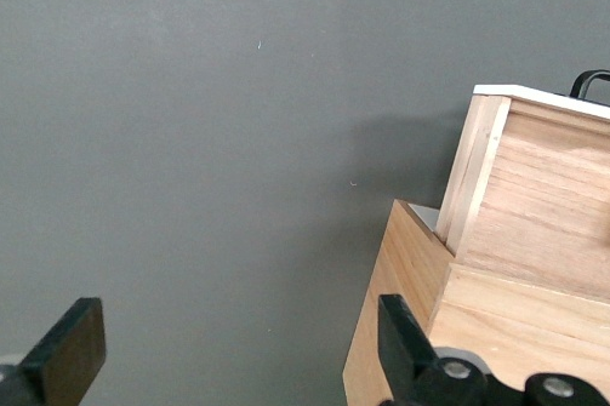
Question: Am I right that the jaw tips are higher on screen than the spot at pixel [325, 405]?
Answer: Yes.

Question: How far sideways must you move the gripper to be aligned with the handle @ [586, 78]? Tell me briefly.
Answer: 28.7 centimetres right or so.

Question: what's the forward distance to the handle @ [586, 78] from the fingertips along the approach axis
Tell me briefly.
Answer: 25.8 centimetres or so.

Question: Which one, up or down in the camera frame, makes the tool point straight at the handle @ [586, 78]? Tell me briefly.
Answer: Move the hand up.

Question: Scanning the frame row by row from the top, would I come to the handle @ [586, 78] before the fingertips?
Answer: Yes.

